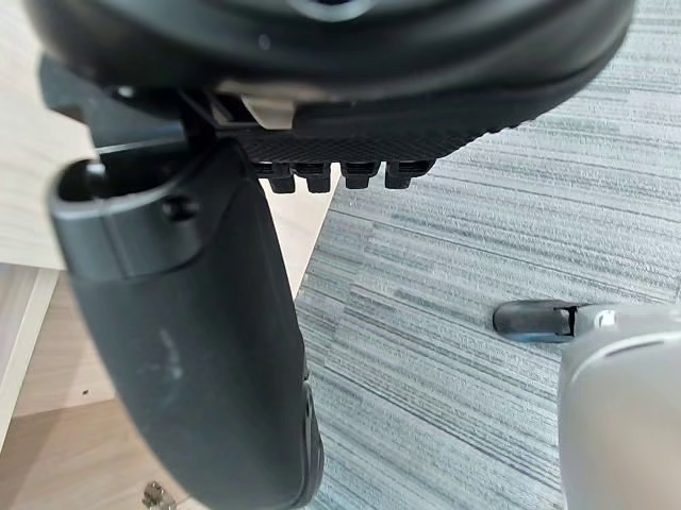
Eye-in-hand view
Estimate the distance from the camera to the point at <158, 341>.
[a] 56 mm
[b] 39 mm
[a]
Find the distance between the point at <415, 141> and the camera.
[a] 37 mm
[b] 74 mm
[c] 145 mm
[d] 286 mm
[b]
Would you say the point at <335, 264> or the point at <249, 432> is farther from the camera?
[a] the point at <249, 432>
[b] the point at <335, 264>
[b]
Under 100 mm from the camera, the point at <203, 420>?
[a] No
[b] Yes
[b]
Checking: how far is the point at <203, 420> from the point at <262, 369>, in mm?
14 mm
